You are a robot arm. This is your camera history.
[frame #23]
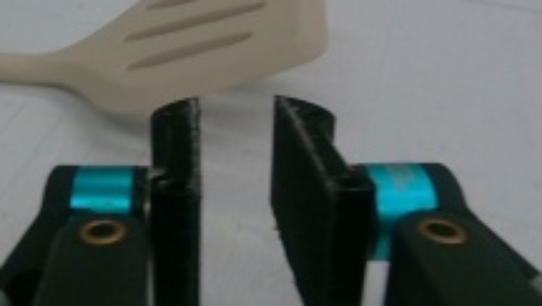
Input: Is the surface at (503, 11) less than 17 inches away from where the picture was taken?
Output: Yes
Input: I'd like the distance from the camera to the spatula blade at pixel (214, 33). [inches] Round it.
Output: 8 inches
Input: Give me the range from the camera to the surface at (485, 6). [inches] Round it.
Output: 11 inches
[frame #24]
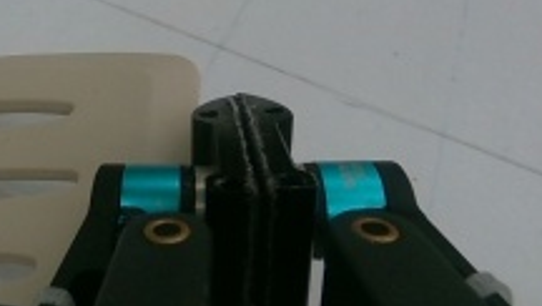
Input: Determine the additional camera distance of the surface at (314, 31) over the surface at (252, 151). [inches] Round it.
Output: 4 inches
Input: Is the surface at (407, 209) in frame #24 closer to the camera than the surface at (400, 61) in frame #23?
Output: Yes
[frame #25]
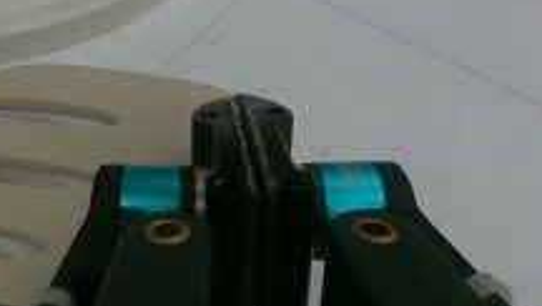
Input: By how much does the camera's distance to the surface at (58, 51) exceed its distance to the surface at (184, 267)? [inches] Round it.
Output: 4 inches
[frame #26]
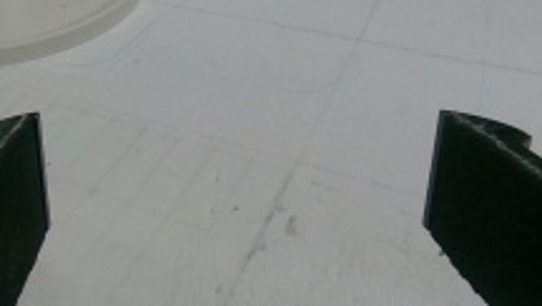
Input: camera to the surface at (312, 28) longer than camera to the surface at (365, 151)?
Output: Yes
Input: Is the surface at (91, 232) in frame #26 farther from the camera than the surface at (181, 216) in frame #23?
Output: Yes
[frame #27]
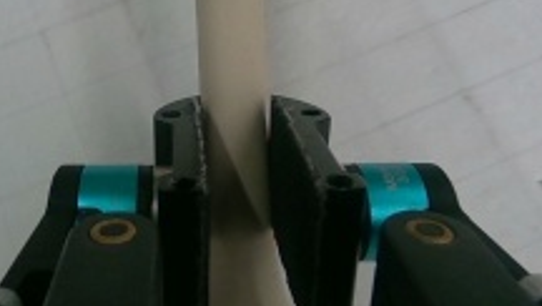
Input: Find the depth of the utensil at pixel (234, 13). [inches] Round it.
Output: 4 inches
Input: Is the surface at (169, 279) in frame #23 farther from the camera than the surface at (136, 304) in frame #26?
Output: No
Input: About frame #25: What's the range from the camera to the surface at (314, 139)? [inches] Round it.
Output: 7 inches
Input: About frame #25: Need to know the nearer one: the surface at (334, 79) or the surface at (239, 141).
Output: The surface at (239, 141)
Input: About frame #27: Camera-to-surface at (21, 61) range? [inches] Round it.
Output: 5 inches
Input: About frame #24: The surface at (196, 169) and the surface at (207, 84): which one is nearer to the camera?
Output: The surface at (196, 169)
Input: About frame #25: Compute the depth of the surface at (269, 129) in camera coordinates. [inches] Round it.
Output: 4 inches
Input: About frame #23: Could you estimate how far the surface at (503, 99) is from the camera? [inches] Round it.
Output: 9 inches
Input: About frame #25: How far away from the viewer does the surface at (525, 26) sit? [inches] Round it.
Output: 8 inches
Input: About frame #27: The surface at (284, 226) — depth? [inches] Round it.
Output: 3 inches
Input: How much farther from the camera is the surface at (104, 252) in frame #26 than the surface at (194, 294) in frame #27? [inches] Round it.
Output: 5 inches
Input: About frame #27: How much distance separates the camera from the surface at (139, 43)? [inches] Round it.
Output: 5 inches
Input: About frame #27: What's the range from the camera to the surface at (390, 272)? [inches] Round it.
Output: 3 inches
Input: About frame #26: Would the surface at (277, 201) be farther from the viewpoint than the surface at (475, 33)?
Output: No
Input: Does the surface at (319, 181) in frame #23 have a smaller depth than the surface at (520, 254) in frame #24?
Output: Yes
